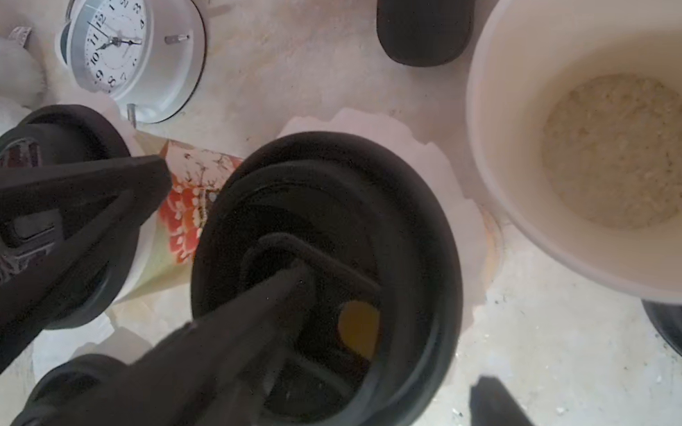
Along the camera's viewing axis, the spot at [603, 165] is 21.7 cm out.
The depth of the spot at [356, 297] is 12.9 cm.
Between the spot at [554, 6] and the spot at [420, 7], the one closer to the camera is the spot at [554, 6].
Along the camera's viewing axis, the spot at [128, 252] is 19.8 cm out.
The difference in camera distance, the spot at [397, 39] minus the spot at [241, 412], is 19.5 cm.
